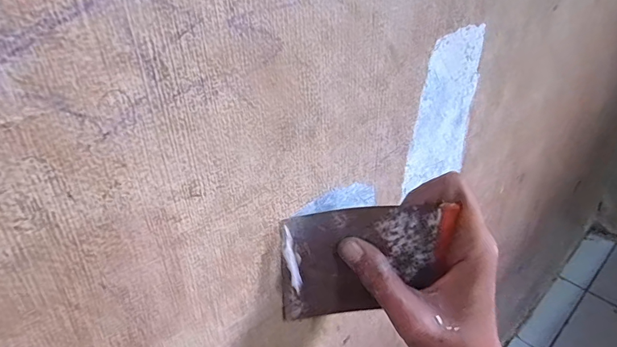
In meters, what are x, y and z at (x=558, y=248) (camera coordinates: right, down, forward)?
(0.778, 0.233, 1.246)

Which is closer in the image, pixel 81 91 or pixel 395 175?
pixel 81 91

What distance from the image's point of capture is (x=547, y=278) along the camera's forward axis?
1203mm

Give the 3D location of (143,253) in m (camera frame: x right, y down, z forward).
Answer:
(-0.067, 0.032, 0.167)

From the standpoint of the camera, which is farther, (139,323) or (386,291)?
(386,291)

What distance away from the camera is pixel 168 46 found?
0.14m

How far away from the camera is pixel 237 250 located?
0.672 ft

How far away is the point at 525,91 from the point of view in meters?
0.43

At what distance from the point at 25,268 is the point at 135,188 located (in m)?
0.04

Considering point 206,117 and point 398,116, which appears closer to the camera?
point 206,117

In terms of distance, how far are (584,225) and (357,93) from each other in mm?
1476

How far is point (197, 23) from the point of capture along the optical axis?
144mm

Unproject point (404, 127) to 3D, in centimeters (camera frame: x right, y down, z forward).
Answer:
(6.5, -3.1, 27.4)

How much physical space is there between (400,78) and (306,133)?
0.08m

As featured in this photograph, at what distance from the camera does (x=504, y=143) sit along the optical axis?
0.44m

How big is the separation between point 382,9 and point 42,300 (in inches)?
7.71

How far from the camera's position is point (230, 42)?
0.511ft

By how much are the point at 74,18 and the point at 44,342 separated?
11.6cm

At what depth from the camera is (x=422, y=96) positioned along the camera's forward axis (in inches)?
10.89

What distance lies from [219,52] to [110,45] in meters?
0.04

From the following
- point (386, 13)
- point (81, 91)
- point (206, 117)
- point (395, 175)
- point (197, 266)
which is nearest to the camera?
point (81, 91)

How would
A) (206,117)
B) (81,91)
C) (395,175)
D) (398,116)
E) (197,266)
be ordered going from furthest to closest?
(395,175), (398,116), (197,266), (206,117), (81,91)

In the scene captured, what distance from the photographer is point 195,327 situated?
20.6cm
